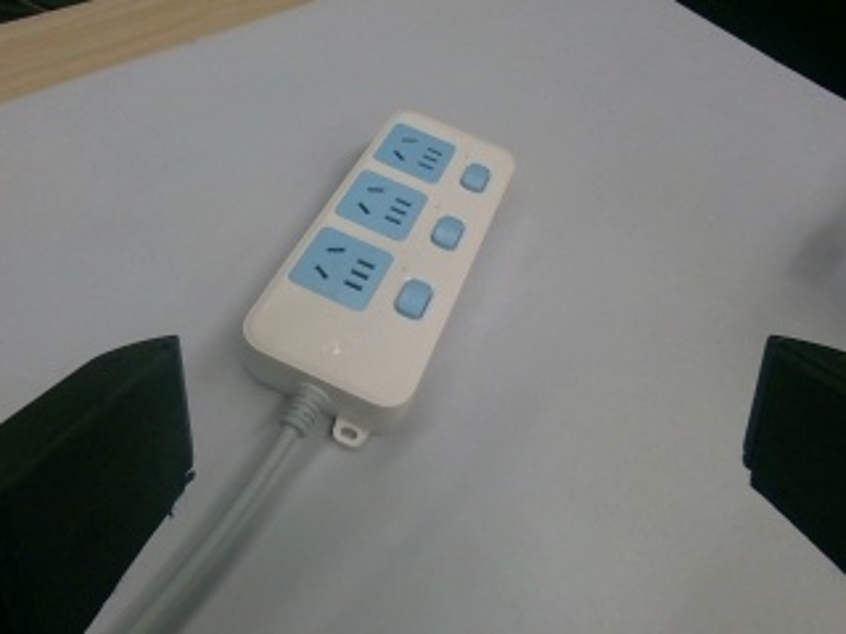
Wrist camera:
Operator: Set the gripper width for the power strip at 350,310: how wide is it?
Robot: 0.070m
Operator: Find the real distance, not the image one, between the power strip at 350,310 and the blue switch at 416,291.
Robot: 0.029m
